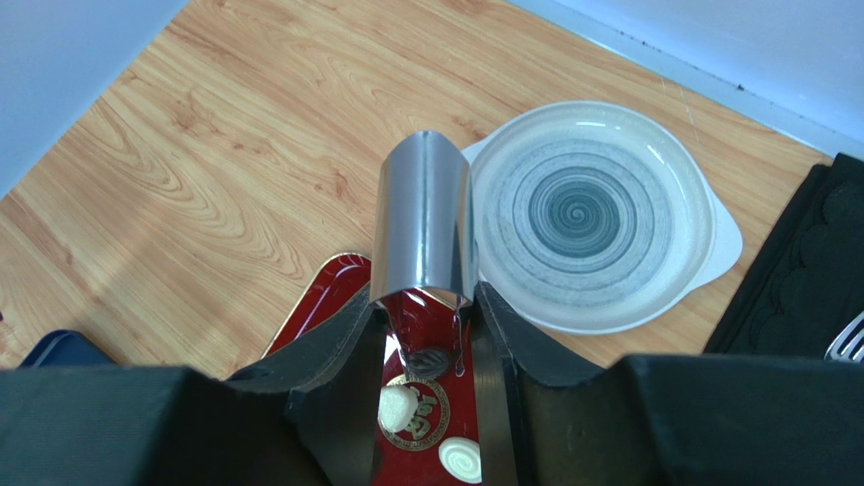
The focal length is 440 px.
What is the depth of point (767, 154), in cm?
34.6
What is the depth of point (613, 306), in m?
0.321
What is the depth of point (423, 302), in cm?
11.9
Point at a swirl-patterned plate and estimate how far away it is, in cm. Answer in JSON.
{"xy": [595, 208], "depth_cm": 34.4}
